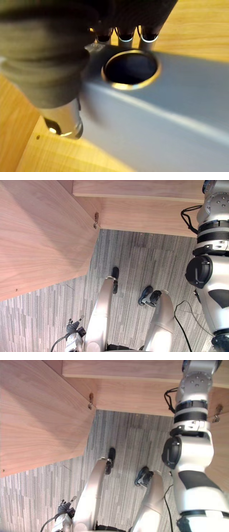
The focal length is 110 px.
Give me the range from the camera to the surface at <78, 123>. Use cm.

approximately 8.4 centimetres

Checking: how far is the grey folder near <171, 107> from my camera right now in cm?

approximately 6.2 centimetres

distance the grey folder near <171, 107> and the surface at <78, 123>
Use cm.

approximately 6.6 centimetres

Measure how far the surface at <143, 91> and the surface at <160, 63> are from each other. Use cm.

approximately 3.6 centimetres

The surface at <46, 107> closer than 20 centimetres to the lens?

yes

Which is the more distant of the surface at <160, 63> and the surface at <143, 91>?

the surface at <160, 63>

